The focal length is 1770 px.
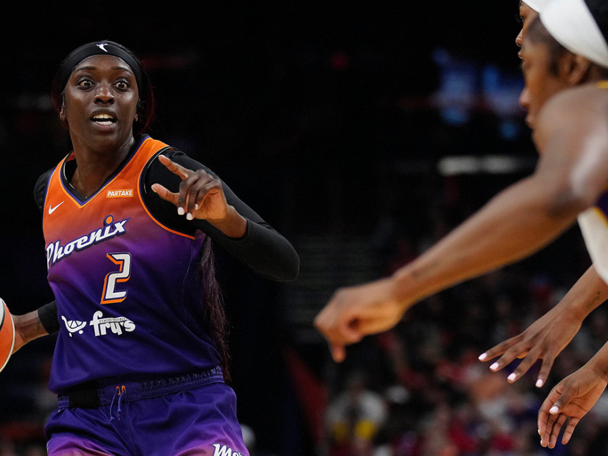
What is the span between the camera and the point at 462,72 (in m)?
32.9

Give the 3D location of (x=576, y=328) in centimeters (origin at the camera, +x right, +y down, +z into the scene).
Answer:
(91, 33, 592)

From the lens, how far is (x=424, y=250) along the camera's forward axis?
27403 millimetres

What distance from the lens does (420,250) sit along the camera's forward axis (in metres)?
27.8

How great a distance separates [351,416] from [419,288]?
1779 cm

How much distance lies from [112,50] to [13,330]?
4.17ft

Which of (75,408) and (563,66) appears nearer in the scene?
(563,66)

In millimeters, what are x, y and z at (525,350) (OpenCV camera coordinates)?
(729, 404, 5833)

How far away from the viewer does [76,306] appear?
640cm

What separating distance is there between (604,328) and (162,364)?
17.4 metres

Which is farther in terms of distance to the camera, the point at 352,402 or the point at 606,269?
the point at 352,402

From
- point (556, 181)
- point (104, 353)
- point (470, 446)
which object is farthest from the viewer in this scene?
point (470, 446)

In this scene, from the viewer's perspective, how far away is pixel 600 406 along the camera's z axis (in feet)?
66.8

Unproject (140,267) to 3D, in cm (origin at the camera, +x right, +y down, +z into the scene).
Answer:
(-58, 14, 630)

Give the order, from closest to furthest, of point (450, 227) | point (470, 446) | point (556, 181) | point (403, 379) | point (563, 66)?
1. point (556, 181)
2. point (563, 66)
3. point (470, 446)
4. point (403, 379)
5. point (450, 227)

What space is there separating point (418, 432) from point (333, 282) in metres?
8.97

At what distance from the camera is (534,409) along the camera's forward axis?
19.0 m

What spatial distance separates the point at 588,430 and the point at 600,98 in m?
15.3

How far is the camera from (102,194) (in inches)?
259

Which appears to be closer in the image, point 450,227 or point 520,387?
point 520,387

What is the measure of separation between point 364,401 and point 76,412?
51.2 ft

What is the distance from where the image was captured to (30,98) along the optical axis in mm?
26709

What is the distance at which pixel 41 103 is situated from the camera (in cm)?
2662
